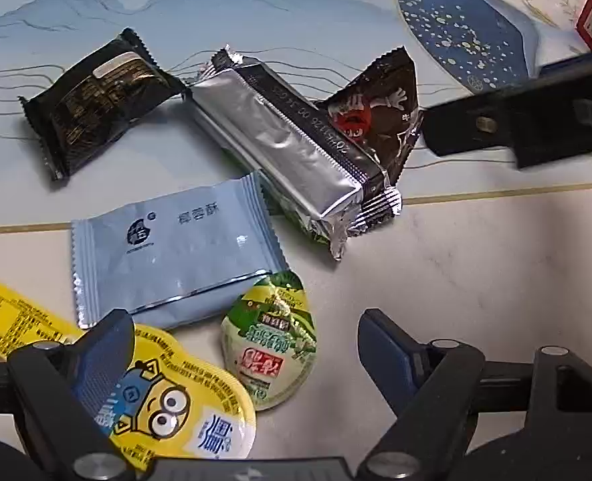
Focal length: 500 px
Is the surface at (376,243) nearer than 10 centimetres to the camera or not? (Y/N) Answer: N
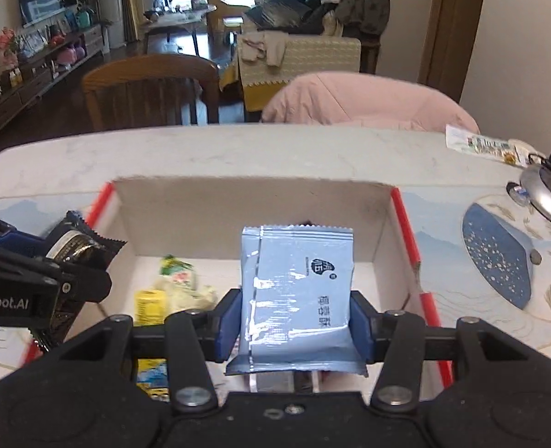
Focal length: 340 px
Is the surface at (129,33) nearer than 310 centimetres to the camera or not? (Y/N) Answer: N
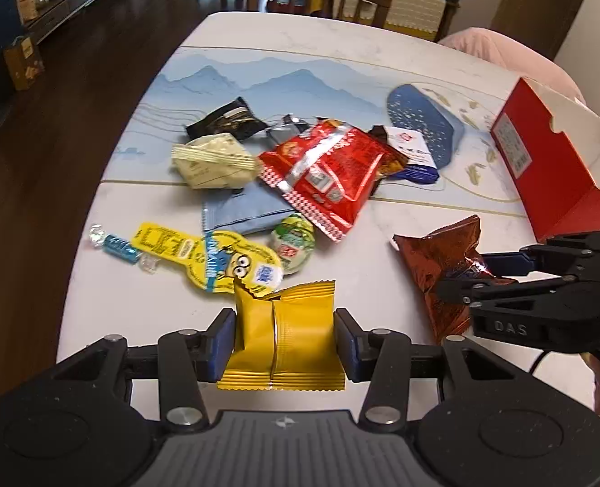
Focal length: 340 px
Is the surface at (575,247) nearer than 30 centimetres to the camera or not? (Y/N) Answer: Y
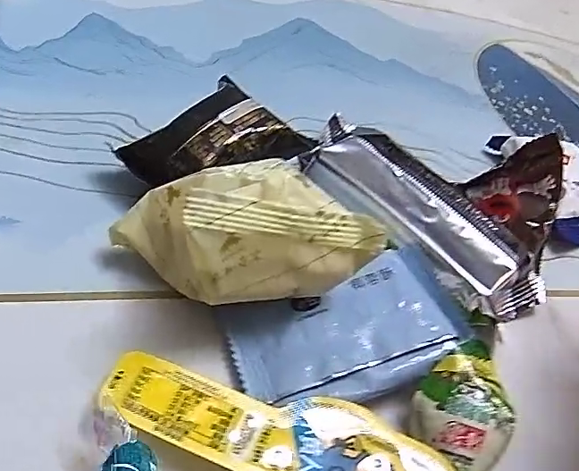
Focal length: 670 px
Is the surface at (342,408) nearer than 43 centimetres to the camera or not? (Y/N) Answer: Y
